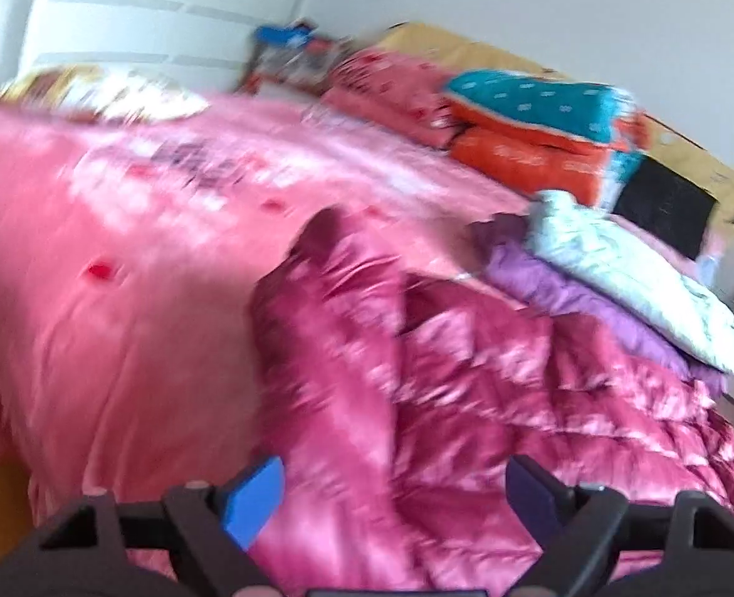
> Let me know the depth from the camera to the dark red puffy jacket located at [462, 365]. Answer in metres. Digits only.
0.305
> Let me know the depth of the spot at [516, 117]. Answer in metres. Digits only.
1.362
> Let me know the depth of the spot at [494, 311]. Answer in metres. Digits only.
0.341
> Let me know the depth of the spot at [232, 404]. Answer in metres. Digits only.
0.293
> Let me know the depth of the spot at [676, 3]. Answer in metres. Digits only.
1.361
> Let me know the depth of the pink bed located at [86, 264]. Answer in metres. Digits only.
0.361
